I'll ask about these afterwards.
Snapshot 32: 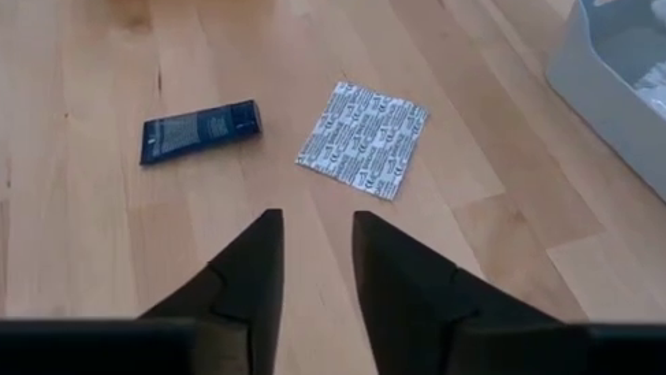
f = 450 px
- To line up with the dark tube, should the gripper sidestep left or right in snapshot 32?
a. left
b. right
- a
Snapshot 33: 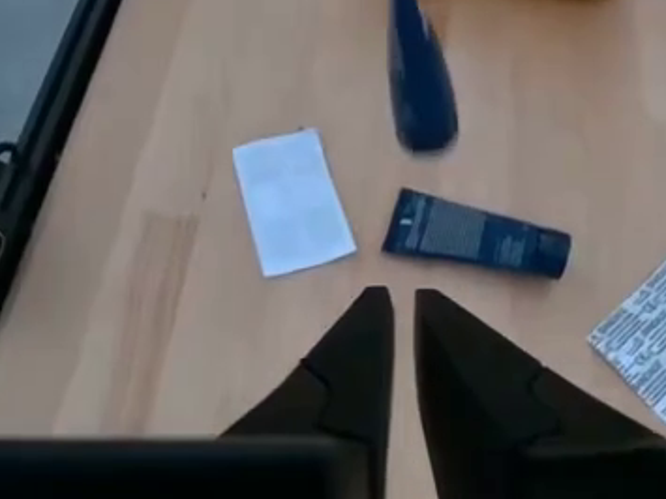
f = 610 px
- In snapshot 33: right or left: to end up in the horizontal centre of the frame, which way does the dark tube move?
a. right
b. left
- b
